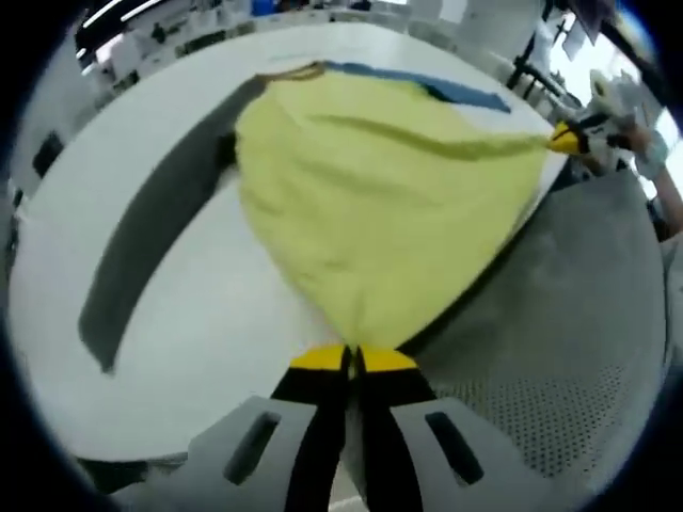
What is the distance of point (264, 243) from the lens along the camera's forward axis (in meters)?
0.17

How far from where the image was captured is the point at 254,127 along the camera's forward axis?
0.22 meters

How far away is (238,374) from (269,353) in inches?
1.17

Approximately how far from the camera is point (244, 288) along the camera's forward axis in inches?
6.03

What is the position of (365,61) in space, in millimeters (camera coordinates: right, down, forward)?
(33, -426, 382)

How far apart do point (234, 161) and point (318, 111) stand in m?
0.12

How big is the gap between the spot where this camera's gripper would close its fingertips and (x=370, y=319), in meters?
0.02

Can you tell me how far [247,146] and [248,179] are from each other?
0.169ft

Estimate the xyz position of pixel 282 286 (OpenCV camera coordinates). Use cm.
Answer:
(-4.9, 2.7, 15.7)

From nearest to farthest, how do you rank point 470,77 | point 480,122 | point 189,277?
point 189,277 → point 480,122 → point 470,77

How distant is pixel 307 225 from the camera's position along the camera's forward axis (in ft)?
0.56

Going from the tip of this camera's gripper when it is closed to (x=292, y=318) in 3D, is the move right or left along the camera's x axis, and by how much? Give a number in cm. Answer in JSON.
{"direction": "left", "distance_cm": 3.7}

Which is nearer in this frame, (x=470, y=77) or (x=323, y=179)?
(x=323, y=179)

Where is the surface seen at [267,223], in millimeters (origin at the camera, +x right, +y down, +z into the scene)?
(-67, -21, 173)

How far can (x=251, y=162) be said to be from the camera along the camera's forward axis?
19.9 cm

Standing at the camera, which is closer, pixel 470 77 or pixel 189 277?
pixel 189 277

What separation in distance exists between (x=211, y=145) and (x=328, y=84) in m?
0.20

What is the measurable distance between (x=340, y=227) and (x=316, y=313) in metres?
0.07

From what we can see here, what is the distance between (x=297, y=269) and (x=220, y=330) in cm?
7.5

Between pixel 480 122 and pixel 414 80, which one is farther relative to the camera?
pixel 414 80

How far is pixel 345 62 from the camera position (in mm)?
343

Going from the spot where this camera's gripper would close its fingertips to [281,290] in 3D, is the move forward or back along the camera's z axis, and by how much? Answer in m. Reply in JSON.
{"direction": "forward", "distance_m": 0.031}

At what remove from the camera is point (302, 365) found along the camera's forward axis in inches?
3.50

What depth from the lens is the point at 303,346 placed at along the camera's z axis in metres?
0.14

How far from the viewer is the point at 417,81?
34.3cm

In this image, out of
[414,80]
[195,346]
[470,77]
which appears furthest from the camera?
[470,77]

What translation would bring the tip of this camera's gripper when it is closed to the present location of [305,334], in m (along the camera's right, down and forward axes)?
(-0.028, 0.007, 0.020)
